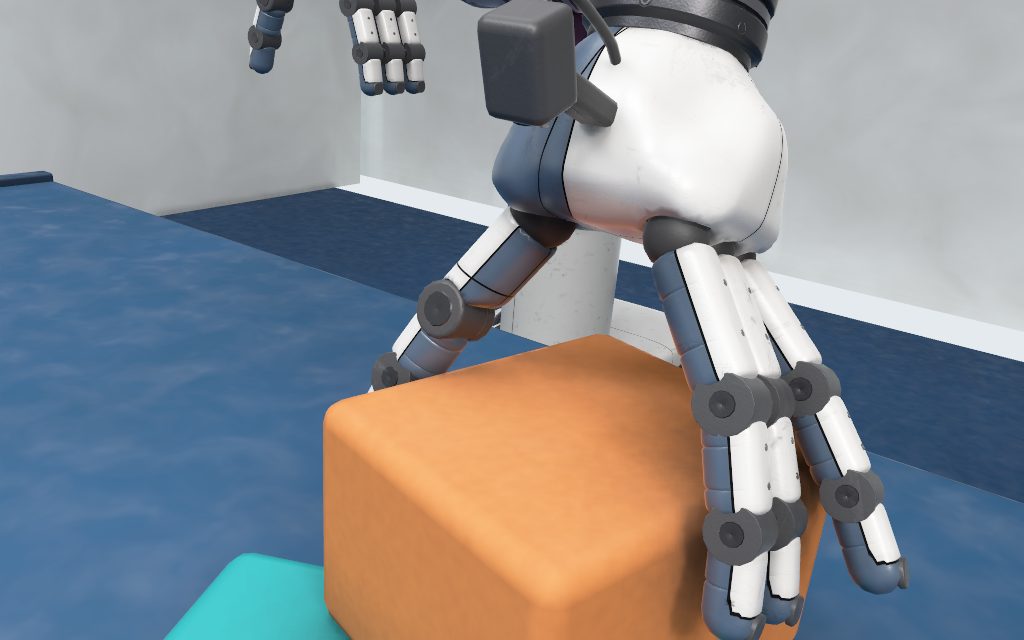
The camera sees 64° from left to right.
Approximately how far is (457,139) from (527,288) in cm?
359.3

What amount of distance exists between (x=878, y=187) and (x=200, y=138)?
3044 mm

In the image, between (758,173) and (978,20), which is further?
(978,20)

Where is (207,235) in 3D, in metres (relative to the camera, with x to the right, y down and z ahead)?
(-0.362, -0.101, 0.974)

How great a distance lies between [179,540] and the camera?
1.432 feet

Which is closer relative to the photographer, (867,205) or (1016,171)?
(1016,171)

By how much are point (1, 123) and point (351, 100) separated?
73.01 inches

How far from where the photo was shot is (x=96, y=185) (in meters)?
3.526

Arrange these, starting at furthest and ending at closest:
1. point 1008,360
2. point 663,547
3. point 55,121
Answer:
point 55,121, point 1008,360, point 663,547

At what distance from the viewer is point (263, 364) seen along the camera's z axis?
0.650m

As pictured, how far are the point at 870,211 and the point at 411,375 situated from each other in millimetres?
3490

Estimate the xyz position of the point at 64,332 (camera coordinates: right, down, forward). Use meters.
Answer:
(-0.371, 0.010, 0.678)

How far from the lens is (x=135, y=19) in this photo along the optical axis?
347.5 cm

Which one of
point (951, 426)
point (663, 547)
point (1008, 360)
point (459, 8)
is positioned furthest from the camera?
point (459, 8)

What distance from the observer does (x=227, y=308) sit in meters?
0.757

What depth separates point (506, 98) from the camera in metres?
0.196

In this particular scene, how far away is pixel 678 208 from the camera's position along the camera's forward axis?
0.738ft

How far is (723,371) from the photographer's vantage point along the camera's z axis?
0.715ft

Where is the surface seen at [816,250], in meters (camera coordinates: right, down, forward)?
(1.329, -0.303, 3.573)

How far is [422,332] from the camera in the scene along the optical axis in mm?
301

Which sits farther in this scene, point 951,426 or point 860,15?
point 860,15

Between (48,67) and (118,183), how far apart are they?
549mm
